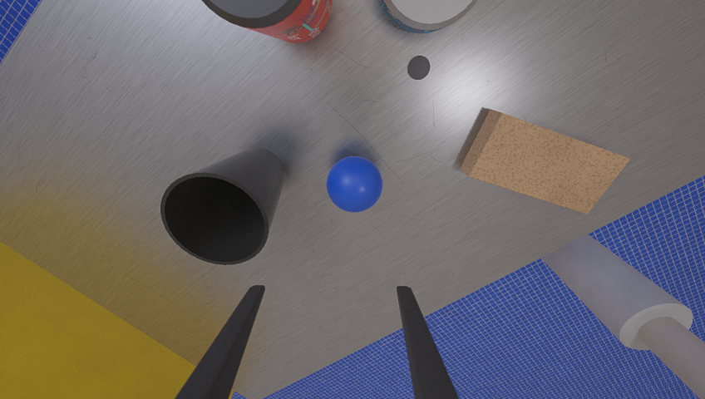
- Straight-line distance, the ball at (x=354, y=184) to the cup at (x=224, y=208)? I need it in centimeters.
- 13.0 cm.
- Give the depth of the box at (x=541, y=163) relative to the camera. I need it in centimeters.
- 27.3 cm.
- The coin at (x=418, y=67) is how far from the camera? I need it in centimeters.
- 25.9 cm.
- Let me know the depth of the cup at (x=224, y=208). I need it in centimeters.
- 27.3 cm.
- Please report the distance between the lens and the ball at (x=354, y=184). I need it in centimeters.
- 25.4 cm.
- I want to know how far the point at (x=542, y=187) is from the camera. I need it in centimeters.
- 28.4 cm.
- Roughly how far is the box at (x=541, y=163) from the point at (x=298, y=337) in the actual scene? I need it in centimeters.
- 39.1 cm.
